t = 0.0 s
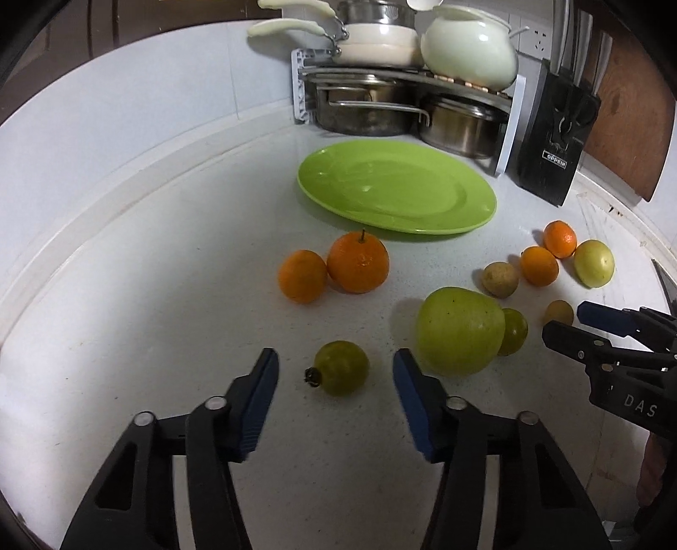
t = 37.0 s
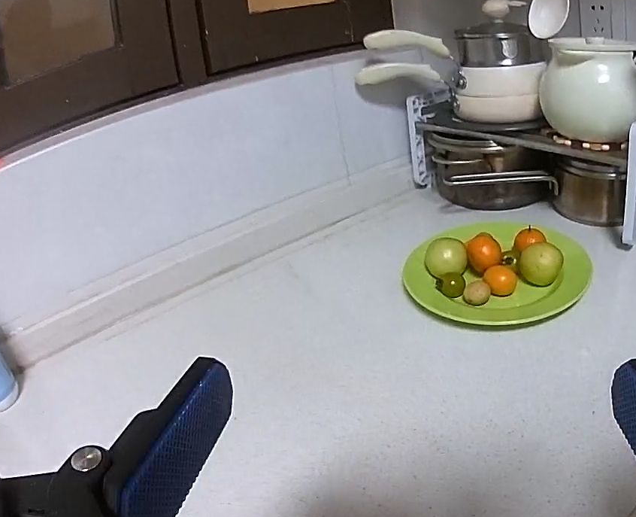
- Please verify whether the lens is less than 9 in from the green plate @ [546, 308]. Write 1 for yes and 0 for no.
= 0
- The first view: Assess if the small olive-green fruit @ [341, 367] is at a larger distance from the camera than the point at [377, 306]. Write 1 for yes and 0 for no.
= 0
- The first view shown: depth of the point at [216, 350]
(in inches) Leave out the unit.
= 6
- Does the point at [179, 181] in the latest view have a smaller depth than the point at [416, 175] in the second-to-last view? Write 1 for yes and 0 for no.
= 0
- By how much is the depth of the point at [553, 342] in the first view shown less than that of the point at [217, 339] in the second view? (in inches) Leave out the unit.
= 16
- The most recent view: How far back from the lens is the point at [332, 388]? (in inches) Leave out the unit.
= 16
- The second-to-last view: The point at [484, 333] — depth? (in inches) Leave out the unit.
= 4
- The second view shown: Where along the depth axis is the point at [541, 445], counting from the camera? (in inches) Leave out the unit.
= 12
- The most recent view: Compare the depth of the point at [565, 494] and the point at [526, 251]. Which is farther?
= point at [526, 251]
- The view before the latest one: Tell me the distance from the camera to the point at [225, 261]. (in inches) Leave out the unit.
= 8
